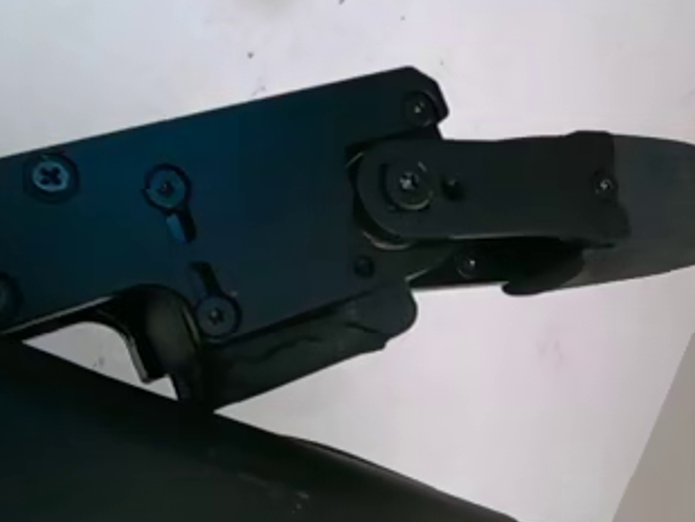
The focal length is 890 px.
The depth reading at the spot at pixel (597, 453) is 543mm.
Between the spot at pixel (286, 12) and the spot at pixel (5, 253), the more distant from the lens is the spot at pixel (286, 12).
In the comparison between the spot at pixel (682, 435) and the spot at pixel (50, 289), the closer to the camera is the spot at pixel (50, 289).
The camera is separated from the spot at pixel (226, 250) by 81mm.
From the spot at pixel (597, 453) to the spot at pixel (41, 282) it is 517mm.
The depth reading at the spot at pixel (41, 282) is 75mm.
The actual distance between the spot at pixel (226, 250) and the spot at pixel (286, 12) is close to 217mm.
